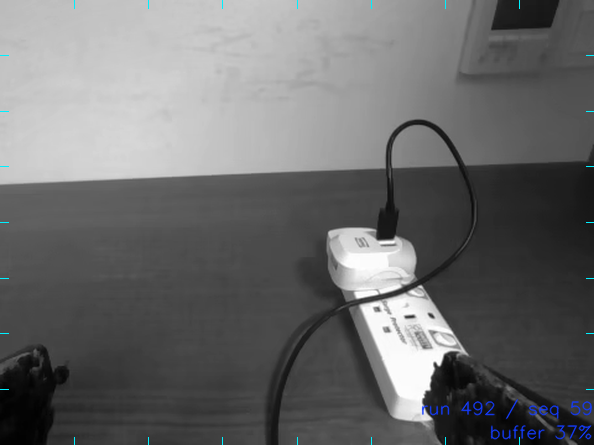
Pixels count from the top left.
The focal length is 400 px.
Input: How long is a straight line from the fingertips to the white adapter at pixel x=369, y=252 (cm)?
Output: 25.7 centimeters
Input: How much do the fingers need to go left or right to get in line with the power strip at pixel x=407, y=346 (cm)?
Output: right by 11.3 centimeters
